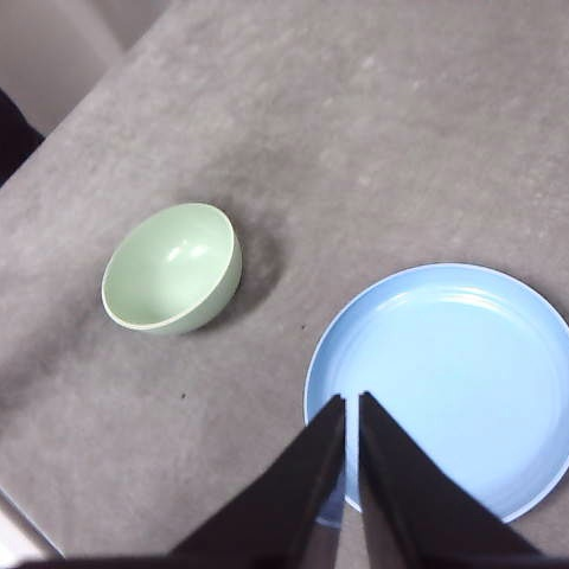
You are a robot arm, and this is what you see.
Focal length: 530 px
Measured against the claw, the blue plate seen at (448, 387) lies right.
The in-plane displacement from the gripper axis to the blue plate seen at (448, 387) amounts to 0.07 meters to the right and 0.15 meters down.
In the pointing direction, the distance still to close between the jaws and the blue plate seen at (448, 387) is 0.24 meters.
